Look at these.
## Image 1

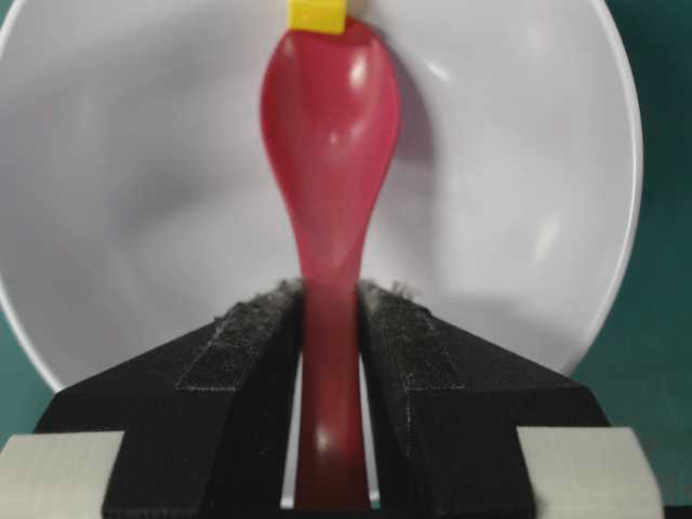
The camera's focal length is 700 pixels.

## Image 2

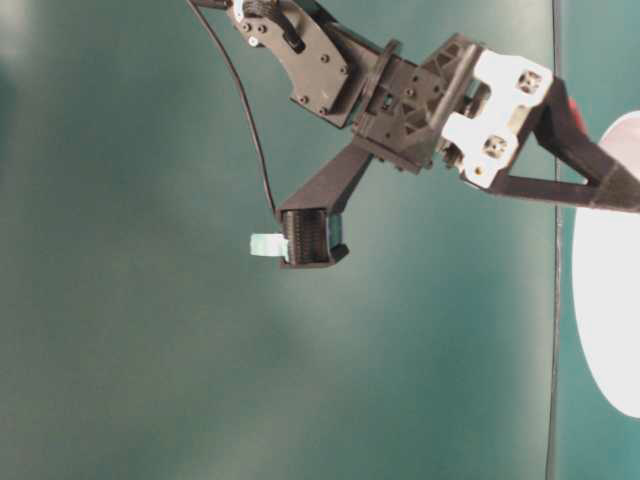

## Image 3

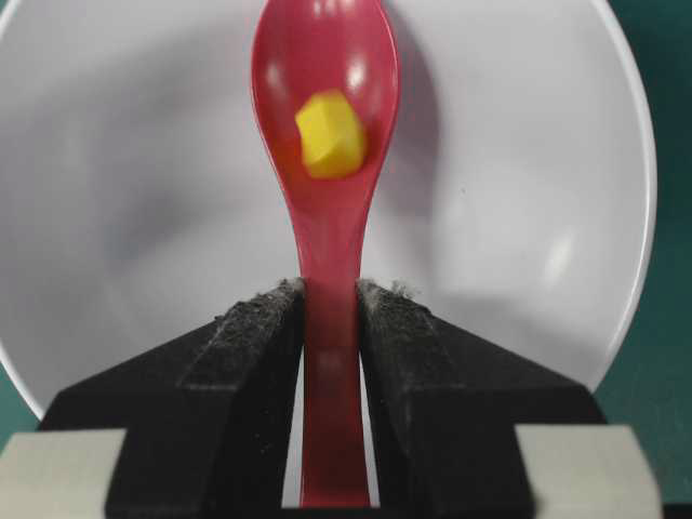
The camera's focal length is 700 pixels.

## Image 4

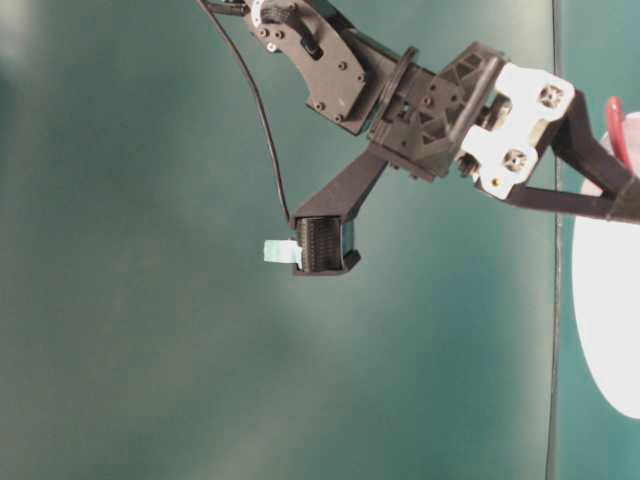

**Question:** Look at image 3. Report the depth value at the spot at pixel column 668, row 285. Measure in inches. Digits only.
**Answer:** 8.4

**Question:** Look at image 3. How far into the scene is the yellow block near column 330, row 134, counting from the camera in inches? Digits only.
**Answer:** 6.6

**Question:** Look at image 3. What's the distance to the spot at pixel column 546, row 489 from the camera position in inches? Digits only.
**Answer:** 2.8

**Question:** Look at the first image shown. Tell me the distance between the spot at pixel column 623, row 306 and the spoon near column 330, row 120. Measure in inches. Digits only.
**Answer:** 4.4

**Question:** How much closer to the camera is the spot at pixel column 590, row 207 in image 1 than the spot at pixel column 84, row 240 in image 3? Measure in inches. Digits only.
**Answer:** 1.2

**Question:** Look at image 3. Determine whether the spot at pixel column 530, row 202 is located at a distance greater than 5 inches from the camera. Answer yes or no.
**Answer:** yes

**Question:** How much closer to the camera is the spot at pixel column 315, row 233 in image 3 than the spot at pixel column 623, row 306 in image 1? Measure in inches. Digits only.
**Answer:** 2.0

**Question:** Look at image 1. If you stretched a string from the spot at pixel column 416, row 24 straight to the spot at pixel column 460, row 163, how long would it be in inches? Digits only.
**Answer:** 1.7

